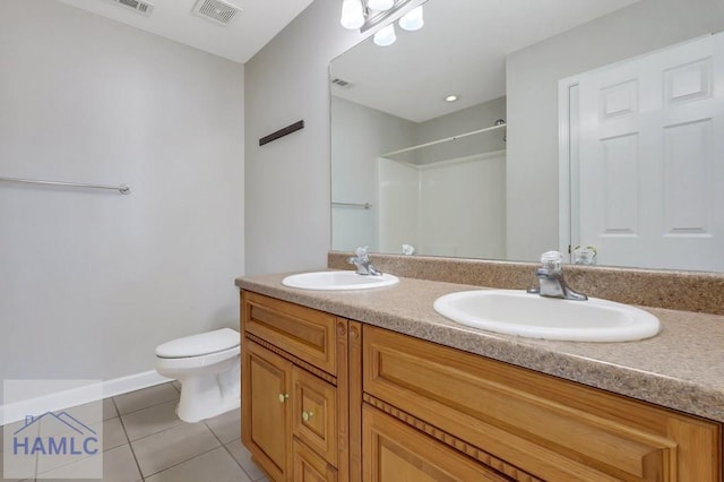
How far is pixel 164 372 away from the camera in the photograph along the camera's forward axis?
1.59 metres

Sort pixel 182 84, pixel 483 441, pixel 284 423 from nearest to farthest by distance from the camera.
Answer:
pixel 483 441 < pixel 284 423 < pixel 182 84

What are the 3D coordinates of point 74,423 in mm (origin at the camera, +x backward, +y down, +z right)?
(-1695, 965, -1521)

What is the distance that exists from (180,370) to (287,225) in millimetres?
980

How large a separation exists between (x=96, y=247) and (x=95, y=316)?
0.41m

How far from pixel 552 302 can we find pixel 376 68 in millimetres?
1290

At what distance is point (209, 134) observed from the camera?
2.35 meters

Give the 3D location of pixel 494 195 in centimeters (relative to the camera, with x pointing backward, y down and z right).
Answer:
(-117, -17, 48)

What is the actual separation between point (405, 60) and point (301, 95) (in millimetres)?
767

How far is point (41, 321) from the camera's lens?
5.79ft

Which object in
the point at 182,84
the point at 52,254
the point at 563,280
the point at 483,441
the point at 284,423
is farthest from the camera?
the point at 182,84

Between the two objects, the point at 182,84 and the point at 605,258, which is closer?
the point at 605,258

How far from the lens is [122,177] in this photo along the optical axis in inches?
78.7

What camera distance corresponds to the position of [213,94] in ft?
7.76

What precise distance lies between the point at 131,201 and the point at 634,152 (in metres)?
2.49

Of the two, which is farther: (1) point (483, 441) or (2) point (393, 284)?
(2) point (393, 284)

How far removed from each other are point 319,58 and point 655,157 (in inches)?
63.9

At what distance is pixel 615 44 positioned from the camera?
0.90 meters

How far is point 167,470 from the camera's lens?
1.35 m

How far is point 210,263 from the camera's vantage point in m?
2.37

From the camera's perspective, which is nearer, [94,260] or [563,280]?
[563,280]

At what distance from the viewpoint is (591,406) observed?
467 millimetres

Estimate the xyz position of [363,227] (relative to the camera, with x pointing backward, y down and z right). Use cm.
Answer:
(-166, -7, 1)
